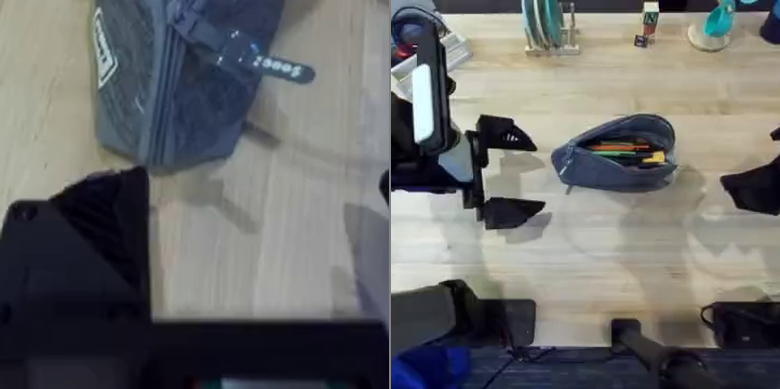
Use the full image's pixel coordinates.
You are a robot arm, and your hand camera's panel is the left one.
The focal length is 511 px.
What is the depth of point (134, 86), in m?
0.238
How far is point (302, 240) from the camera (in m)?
0.258
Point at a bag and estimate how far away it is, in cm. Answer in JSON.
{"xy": [183, 51], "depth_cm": 21.7}
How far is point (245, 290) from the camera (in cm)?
25.2
